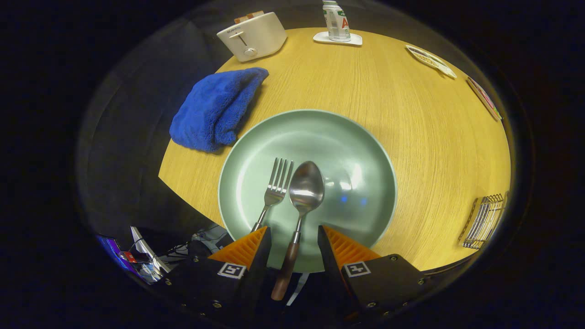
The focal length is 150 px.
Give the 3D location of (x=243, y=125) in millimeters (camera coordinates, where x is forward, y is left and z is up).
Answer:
(222, 85, 83)

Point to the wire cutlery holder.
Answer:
(485,221)

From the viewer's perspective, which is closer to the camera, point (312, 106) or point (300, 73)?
point (312, 106)

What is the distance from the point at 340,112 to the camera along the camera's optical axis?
0.633ft

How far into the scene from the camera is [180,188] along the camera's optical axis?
22.3 cm

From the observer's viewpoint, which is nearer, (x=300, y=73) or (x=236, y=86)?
(x=236, y=86)

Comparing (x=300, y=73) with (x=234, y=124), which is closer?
(x=234, y=124)

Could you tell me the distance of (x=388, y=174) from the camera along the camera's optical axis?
131mm

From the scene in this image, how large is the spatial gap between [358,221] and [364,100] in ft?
0.640

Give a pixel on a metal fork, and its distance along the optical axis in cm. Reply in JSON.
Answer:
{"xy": [276, 187], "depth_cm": 17.8}

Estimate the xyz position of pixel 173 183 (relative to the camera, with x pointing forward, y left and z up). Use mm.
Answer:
(232, 252, -29)

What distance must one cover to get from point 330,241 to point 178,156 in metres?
0.322

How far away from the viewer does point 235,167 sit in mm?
184

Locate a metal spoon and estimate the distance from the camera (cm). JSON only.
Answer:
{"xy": [305, 192], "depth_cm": 15.3}

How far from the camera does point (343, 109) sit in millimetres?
193

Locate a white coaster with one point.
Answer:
(323,38)

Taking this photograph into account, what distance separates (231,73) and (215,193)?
0.219 metres

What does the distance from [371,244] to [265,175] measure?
0.153 meters

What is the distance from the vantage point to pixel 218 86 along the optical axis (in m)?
0.174

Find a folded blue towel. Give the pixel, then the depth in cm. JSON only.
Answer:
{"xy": [215, 109], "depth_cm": 16.3}

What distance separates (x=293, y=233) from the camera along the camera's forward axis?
16.0 cm

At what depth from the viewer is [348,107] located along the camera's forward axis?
19.2 centimetres

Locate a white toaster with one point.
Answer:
(252, 36)
